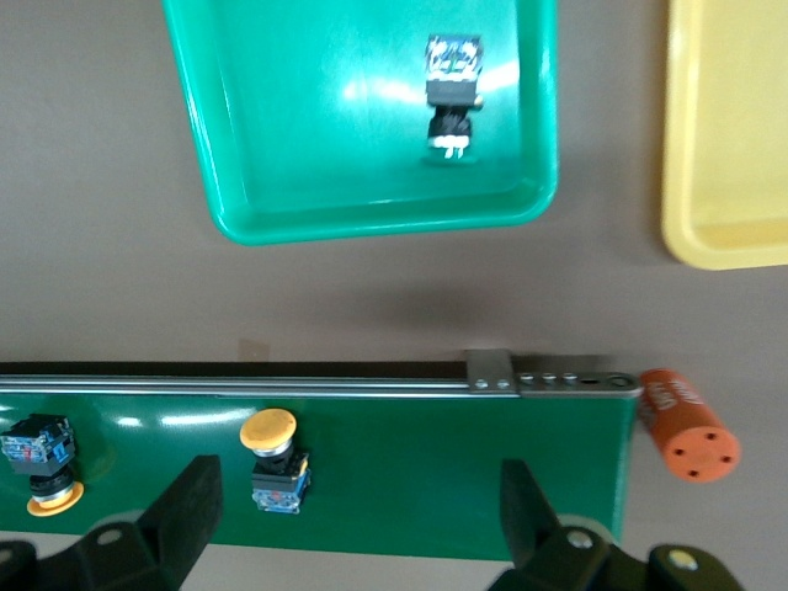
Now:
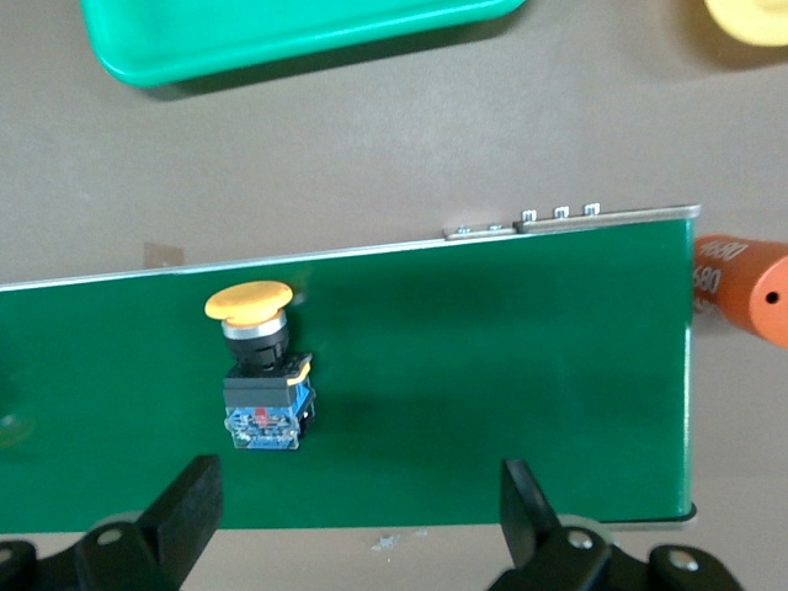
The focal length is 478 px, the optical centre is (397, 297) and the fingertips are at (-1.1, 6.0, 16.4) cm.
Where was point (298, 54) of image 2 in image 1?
[364, 234]
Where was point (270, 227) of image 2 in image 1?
[330, 338]
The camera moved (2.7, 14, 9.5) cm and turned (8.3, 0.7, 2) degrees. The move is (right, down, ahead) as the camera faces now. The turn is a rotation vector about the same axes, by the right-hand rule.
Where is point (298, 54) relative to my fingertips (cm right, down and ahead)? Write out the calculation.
In image 1: (364, 234)
Lens distortion: small
With the camera's turn undone = (364, 234) rotated by (-8.3, -0.7, -2) degrees = (357, 305)
Disparity in y = 305 − 54 = 251 px
Pixels from centre = 305 − 297 = 8 px
Depth = (focal length × move down − pixels from centre × move ahead) / disparity = (478 × 14 − 8 × 9.5) / 251 = (6692 − 76) / 251 = 6616 / 251 = 26.4 cm
Right of the camera = (x − centre x) × depth / focal length = (298 − 397) × 26.4 / 478 = -5.5 cm
Down from the camera = (y − centre y) × depth / focal length = (54 − 297) × 26.4 / 478 = -13.4 cm
Offset = (right, down, depth) − fingertips = (-5.5, -13.4, 26.4) − (-1.1, 6.0, 16.4) = (-4.4, -19.4, 10.0) cm
Between the fingers? no
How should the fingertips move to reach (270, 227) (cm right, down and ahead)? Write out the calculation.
In image 1: (330, 338)
Lens distortion: small
With the camera's turn undone = (330, 338) rotated by (-8.3, -0.7, -2) degrees = (325, 412)
Disparity in y = 412 − 227 = 185 px
Pixels from centre = 412 − 297 = 115 px
Depth = (focal length × move down − pixels from centre × move ahead) / disparity = (478 × 14 − 115 × 9.5) / 185 = (6692 − 1092.5) / 185 = 5599.5 / 185 = 30.3 cm
Right of the camera = (x − centre x) × depth / focal length = (270 − 397) × 30.3 / 478 = -8.1 cm
Down from the camera = (y − centre y) × depth / focal length = (227 − 297) × 30.3 / 478 = -4.4 cm
Offset = (right, down, depth) − fingertips = (-8.1, -4.4, 30.3) − (-1.1, 6.0, 16.4) = (-7.0, -10.4, 13.9) cm
Between the fingers? no
